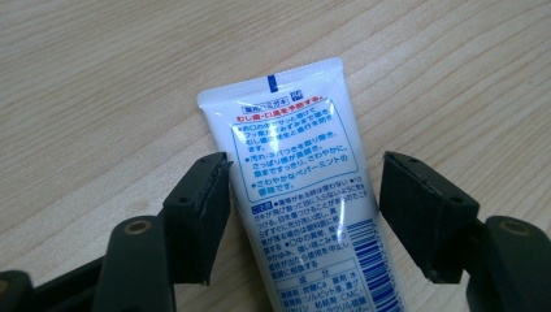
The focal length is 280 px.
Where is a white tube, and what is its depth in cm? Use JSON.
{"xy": [299, 195], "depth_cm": 9.6}
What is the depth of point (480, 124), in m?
0.126
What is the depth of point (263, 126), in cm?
10.9
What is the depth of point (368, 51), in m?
0.126
